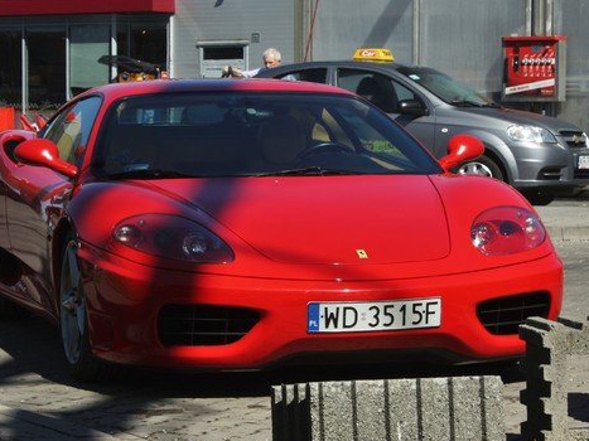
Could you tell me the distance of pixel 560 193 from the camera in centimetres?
1737

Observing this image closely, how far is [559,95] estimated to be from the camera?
20.8 m

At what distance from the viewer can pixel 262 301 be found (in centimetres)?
605

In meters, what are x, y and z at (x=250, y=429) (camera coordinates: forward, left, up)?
(5.80, 0.16, -0.78)

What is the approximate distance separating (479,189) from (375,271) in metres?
0.91

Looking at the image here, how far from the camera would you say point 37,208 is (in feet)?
24.4

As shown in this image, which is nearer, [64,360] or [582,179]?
[64,360]

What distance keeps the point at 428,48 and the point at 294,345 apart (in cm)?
1589

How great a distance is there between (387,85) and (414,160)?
996cm

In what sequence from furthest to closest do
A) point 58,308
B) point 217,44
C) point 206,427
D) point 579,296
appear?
point 217,44 → point 579,296 → point 58,308 → point 206,427

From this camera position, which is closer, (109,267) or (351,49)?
(109,267)

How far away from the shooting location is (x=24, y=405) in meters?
6.29

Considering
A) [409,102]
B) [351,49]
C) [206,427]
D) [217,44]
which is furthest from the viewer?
[217,44]

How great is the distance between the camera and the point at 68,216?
6777 millimetres

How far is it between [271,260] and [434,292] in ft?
2.16

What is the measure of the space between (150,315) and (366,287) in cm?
87

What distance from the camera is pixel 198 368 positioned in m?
6.23

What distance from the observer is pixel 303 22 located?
871 inches

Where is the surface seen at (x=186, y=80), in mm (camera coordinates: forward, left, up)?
(8115, 568, 736)

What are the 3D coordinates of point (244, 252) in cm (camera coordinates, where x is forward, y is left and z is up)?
(616, 20, -13)

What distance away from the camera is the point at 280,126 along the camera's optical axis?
7.39 metres

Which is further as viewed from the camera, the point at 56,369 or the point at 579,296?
the point at 579,296

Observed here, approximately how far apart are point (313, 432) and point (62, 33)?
118 ft
